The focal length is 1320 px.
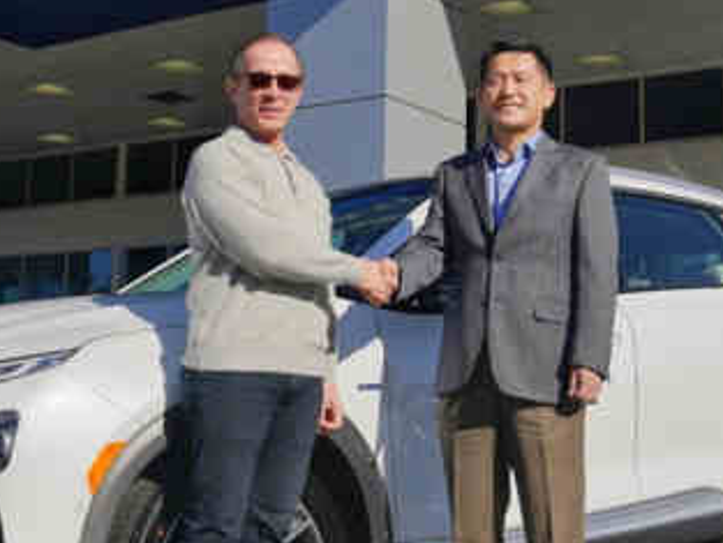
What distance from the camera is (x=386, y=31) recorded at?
1131cm

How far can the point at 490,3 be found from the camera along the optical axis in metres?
16.3

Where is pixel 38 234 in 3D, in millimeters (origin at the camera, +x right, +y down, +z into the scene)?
(-6754, -776, 27393)

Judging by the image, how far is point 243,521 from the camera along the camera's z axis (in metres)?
3.51

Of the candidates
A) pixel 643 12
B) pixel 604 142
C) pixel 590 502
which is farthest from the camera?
pixel 604 142

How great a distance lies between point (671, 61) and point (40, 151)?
1392cm

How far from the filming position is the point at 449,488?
399 cm

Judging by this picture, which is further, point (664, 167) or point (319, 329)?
point (664, 167)

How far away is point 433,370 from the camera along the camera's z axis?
4177 mm

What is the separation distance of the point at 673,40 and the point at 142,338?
15.4m

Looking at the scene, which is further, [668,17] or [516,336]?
[668,17]

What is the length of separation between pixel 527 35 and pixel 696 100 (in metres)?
3.19

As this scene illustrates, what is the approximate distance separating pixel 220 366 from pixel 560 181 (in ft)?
3.68

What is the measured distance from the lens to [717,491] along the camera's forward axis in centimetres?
486

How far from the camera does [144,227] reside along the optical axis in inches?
1008

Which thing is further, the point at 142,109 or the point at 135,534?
the point at 142,109

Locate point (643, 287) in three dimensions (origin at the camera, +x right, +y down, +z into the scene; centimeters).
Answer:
(101, 6, 479)

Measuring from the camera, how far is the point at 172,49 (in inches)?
727

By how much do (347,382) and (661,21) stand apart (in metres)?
14.1

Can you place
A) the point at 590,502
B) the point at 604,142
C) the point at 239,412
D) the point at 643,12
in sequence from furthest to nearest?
1. the point at 604,142
2. the point at 643,12
3. the point at 590,502
4. the point at 239,412

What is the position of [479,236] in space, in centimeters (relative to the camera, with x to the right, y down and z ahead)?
(34, -10, 384)

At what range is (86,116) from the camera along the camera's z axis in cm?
2357

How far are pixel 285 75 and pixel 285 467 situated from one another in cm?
109
